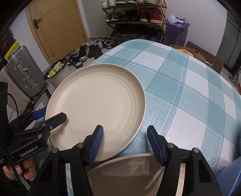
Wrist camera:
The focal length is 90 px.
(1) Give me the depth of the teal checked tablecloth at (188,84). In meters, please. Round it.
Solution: It's about 0.18 m away.
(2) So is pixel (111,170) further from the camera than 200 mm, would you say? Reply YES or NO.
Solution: NO
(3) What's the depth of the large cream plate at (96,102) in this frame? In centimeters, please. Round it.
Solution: Its depth is about 17 cm.
